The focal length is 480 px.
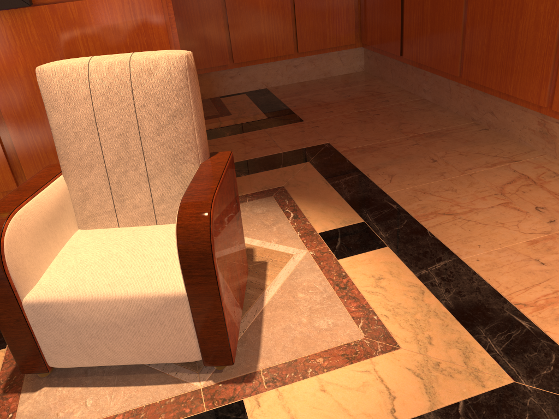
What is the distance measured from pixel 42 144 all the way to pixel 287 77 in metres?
2.93

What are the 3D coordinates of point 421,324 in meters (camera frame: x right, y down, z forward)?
(0.51, 0.48, 1.73)

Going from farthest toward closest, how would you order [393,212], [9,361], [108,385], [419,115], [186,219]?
[419,115]
[393,212]
[9,361]
[108,385]
[186,219]

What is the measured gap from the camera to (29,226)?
1542mm

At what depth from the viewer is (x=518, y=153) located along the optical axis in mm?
2880

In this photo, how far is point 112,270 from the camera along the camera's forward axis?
1547 millimetres

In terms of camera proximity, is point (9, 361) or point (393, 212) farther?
point (393, 212)

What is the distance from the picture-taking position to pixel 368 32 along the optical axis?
4528 millimetres

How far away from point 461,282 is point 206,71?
3.23 meters

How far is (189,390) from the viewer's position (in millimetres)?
1569

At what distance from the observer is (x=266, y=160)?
3.15m

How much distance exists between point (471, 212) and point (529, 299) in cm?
64

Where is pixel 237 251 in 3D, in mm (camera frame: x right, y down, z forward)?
(-156, 226, 1786)

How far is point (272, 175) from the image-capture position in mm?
2939

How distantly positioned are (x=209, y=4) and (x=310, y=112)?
52.0 inches

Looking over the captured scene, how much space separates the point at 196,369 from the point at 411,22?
10.4ft

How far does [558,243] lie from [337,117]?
6.58 feet

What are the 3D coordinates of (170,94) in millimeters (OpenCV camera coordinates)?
(-372, -326, 1643)

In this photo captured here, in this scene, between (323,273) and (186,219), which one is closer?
(186,219)

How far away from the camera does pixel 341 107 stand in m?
3.96

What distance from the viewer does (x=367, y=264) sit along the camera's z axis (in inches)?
81.5

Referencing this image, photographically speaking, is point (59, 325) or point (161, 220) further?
point (161, 220)

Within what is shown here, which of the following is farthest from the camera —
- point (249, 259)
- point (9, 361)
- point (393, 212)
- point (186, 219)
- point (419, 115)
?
point (419, 115)
